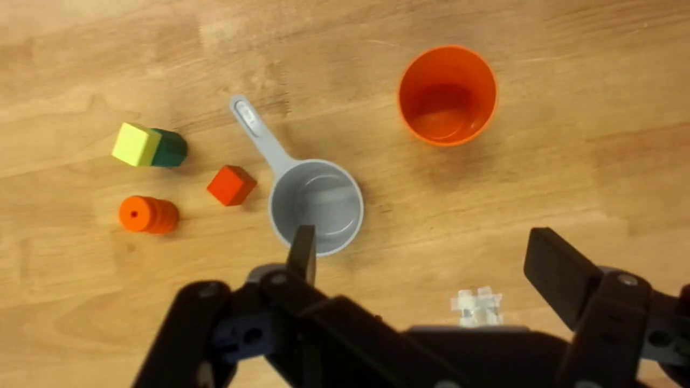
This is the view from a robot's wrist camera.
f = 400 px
Tell me the distance from the camera to the green block near (172, 149).
=> The camera is 40.5 cm from the green block near (172, 149).
Please determine how far apart the green block near (172, 149) and the ribbed orange cylinder near (156, 216) are.
=> About 7.0 cm apart.
How far would I have to move to get from point (338, 81) to the grainy wooden table near (539, 178) in a straight line?
=> Around 21.7 cm.
What depth would a depth sensor at the camera report for point (638, 291)?
=> Close to 11.0 cm.
Give me the range from the camera to the sharp-edged orange block near (229, 186).
=> About 38.8 cm.
